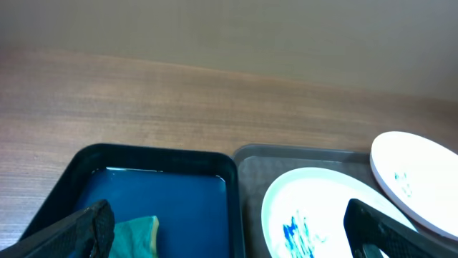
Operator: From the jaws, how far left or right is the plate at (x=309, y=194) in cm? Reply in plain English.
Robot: In the left-right direction, the plate at (x=309, y=194) is displaced from the claw by 10.9 centimetres right.
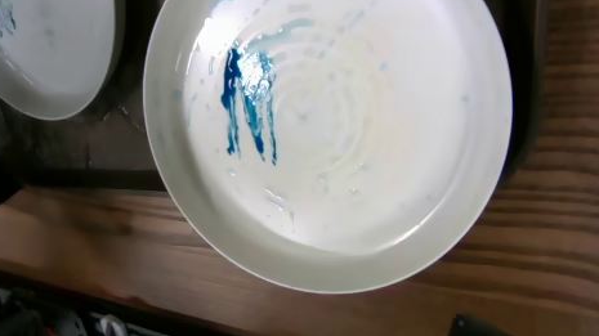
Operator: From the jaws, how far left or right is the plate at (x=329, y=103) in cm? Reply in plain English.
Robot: In the left-right direction, the plate at (x=329, y=103) is displaced from the claw by 4.1 centimetres right.
